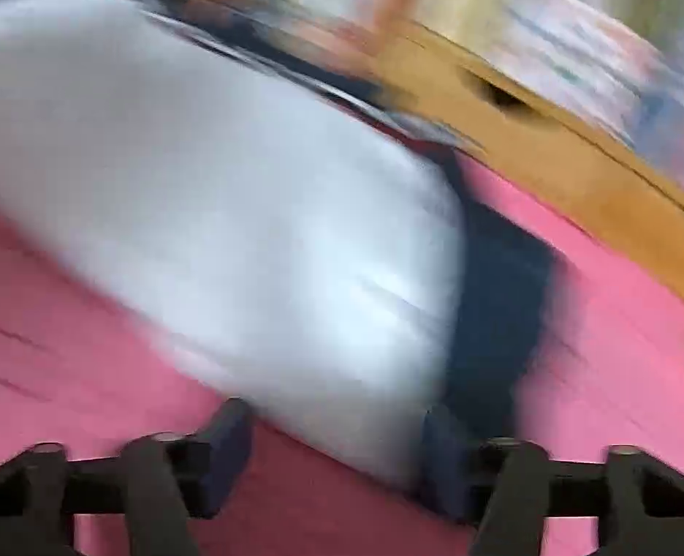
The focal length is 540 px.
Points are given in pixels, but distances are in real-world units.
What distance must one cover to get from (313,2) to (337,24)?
0.039 m

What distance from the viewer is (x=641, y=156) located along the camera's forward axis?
427mm

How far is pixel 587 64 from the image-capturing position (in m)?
0.401

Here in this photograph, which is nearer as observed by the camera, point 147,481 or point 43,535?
point 43,535

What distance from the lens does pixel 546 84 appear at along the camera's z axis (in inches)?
16.48

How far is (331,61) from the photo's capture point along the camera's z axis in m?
0.486

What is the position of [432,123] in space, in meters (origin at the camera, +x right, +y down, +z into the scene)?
(0.079, -0.135, 0.463)

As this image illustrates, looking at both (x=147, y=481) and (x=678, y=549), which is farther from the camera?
(x=147, y=481)

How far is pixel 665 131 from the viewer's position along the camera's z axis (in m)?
0.409

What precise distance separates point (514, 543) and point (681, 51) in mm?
480

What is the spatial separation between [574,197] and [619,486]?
412 millimetres

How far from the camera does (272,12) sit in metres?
0.520

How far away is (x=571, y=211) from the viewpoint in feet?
1.465

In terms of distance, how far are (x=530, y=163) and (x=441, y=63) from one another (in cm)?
11.7

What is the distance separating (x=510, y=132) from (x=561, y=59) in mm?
79

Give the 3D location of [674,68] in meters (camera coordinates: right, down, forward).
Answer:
(0.289, -0.183, 0.388)

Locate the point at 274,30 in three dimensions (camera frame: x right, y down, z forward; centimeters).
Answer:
(-6.9, -25.3, 51.9)

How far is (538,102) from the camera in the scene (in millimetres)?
428

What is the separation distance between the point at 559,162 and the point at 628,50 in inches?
5.36

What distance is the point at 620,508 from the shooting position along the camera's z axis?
0.219ft
